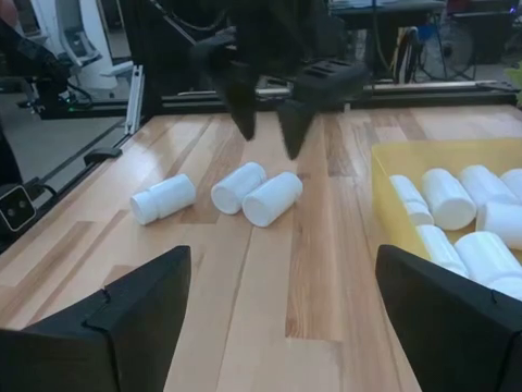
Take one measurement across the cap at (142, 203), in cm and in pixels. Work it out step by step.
Physical span ~ 3.4 cm
Edges: (138, 193), (150, 221)
Apparent span = sqrt((150 - 138)**2 + (221 - 193)**2) = 30 px
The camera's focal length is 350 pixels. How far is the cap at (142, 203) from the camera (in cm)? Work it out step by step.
Distance = focal length * physical span / apparent span = 350 * 3.4 / 30 = 39.7 cm
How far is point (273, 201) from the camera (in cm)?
38.1
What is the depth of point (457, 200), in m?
0.34
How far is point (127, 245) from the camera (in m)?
0.38
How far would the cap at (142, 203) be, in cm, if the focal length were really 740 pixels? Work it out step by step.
Distance = focal length * physical span / apparent span = 740 * 3.4 / 30 = 83.9 cm
